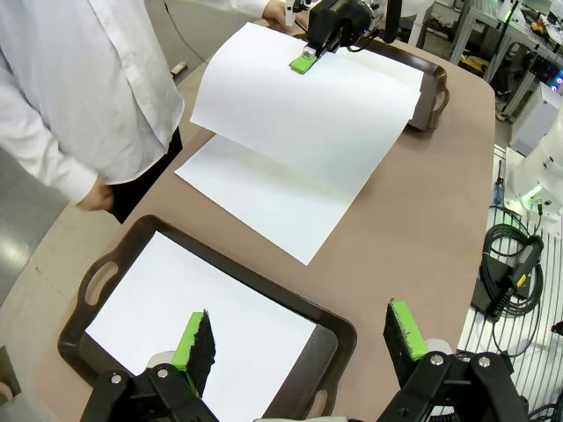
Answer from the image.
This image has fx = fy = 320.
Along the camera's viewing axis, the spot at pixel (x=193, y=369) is 10.5 centimeters out.
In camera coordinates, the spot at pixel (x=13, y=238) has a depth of 132.8 centimeters.
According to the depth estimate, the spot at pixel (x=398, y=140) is 62.2 centimeters from the camera.
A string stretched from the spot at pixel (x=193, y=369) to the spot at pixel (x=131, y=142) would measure 63.7 centimeters.
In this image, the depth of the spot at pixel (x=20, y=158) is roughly 44.8 centimeters.
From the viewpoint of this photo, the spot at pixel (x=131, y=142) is 62.7 centimeters away.
